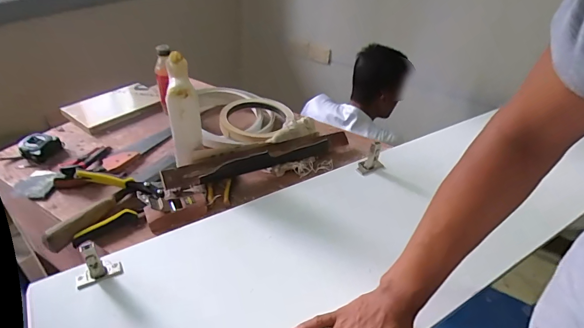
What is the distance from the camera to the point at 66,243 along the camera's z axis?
1.969 ft

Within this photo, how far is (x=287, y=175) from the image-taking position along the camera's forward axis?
2.635 ft

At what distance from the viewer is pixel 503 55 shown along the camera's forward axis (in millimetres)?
1460

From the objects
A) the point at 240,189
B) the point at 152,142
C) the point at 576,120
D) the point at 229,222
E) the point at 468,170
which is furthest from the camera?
the point at 152,142

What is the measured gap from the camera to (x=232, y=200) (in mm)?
723

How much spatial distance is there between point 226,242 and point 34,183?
0.435 m

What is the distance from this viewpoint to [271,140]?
82.0cm

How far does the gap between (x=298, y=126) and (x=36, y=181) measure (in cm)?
56.9

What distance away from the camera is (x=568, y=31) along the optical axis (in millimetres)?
277

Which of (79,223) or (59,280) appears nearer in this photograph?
(59,280)

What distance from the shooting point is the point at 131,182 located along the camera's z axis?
70.8cm

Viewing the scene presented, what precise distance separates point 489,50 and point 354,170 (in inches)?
41.22

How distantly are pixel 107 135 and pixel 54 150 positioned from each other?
0.392 ft

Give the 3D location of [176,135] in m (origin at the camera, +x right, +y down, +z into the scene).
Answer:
(-0.221, -0.054, 0.678)

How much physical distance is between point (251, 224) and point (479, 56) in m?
1.278

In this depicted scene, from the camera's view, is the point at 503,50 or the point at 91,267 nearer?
the point at 91,267

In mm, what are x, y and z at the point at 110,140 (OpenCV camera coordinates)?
(-450, -59, 884)

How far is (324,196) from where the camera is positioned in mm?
723

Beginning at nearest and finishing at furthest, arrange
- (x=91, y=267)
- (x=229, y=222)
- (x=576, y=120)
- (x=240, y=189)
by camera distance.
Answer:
(x=576, y=120) → (x=91, y=267) → (x=229, y=222) → (x=240, y=189)

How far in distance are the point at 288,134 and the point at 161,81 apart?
38.3cm

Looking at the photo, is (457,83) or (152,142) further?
(457,83)

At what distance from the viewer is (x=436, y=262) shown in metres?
0.418

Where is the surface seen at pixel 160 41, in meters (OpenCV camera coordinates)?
(-0.785, -0.735, 2.130)
